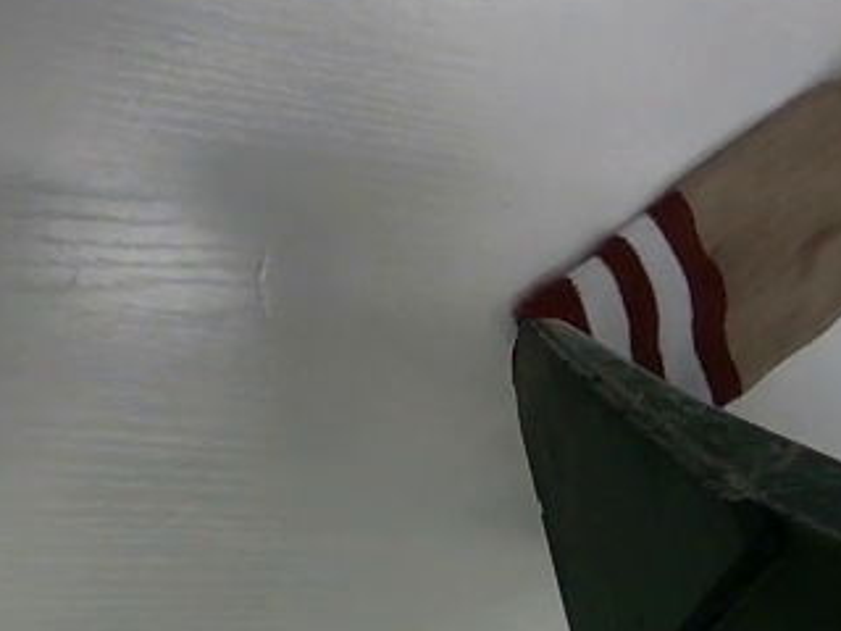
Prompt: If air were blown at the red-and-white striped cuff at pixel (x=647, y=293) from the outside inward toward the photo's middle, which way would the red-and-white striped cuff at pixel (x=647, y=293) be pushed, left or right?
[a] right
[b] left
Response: b

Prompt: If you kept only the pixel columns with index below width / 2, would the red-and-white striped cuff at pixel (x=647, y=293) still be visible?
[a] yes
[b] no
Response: b

